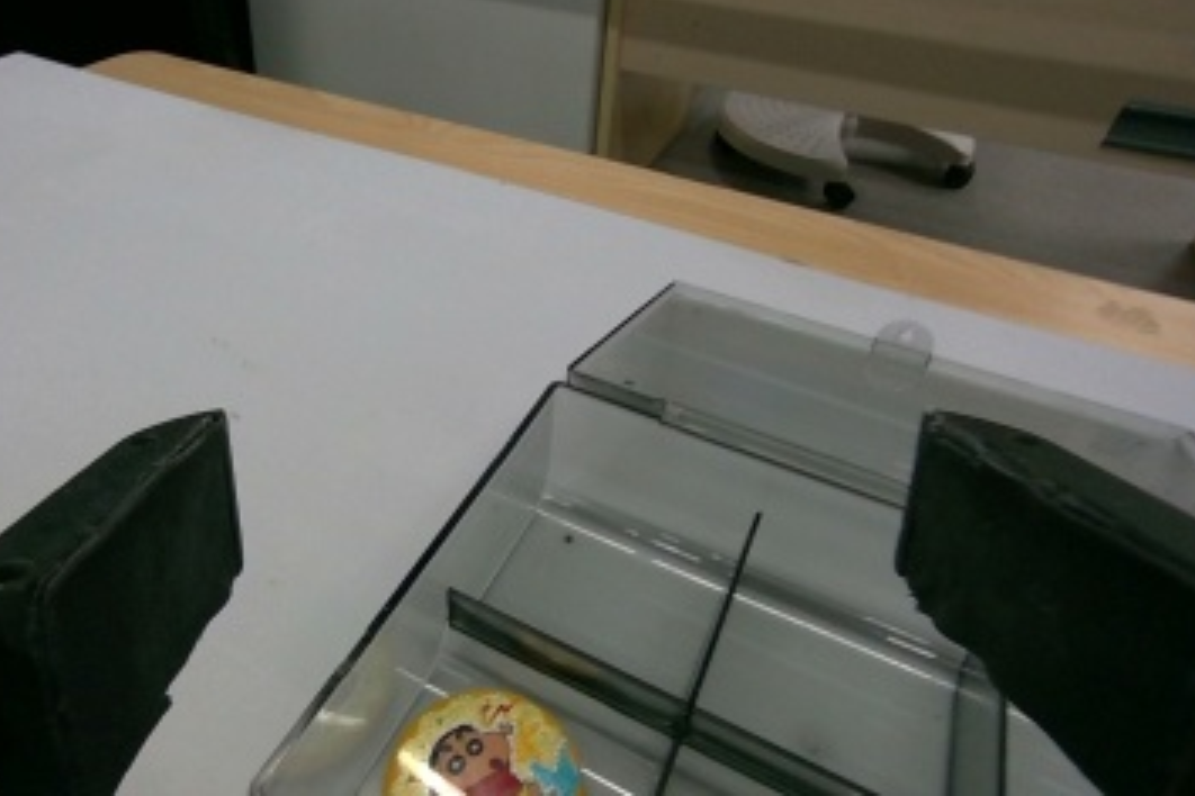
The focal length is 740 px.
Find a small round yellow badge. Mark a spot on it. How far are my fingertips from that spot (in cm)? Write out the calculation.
Where the fingertips would meet: at (559, 447), depth ≈ 11.2 cm
Small round yellow badge: at (484, 747), depth ≈ 16.0 cm
Ahead = object depth - fingertip depth = 16.0 - 11.2 = 4.8 cm
Right of the fingertips ≈ -1.2 cm
Down from the fingertips ≈ 7.0 cm
Total distance = √(ahead² + right² + down²) = √(4.8² + (-1.2)² + 7.0²) = 8.6 cm
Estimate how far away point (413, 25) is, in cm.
146.1
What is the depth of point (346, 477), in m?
0.23
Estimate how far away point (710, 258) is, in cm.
32.7
